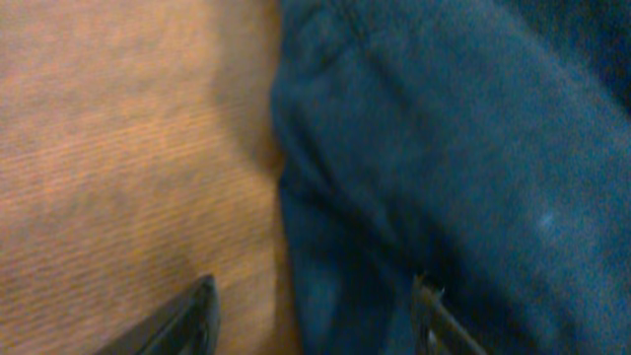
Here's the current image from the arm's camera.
1. how far away is the surface at (422,337) from the camera in this shot
Give it in centimetres.
That's 8.5cm.
2. How far are the surface at (350,156) and the surface at (391,95) from each other (centimetres)?
About 2.5cm.
3. Tell me the distance between the camera and the surface at (120,254). Give it in centimetres.
Estimated at 10.3cm.
4. The surface at (51,307) to the surface at (422,337), how far (centimetres)?
Looks like 10.9cm.
5. How far away from the viewer does the surface at (459,252) sit (centimetres)?
The depth is 9.3cm.
6. Find the depth of the surface at (215,107). Give it in centimetres.
Approximately 12.4cm.
